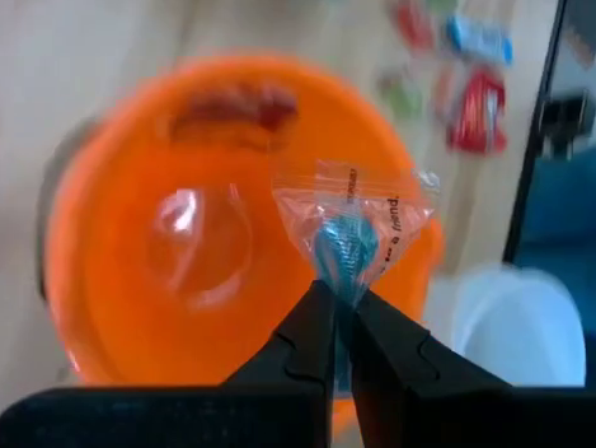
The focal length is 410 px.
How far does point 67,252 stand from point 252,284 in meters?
0.169

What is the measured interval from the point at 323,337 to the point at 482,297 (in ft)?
0.743

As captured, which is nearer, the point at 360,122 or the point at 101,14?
the point at 360,122

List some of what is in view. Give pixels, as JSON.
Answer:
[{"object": "orange bucket", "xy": [135, 186]}, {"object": "clear-wrapped blue candy", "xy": [346, 231]}]

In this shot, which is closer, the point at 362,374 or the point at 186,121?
the point at 362,374

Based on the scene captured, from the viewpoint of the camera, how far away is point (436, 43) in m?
0.389

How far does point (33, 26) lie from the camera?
0.241m

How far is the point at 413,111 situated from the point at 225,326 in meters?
0.252

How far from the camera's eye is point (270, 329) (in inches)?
10.40

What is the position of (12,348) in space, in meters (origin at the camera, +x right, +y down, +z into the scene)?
(-0.166, 0.072, 0.238)

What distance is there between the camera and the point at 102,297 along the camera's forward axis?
0.514 feet

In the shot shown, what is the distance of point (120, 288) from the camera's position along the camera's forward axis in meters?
0.241

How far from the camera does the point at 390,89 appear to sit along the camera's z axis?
0.364 meters

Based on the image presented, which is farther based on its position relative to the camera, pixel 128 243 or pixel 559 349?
pixel 559 349

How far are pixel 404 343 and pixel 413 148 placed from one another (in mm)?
335

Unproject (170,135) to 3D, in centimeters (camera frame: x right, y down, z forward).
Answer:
(-6.2, -4.3, 20.0)

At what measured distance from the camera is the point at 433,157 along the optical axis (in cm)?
39.3

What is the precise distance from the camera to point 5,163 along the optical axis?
0.235 meters
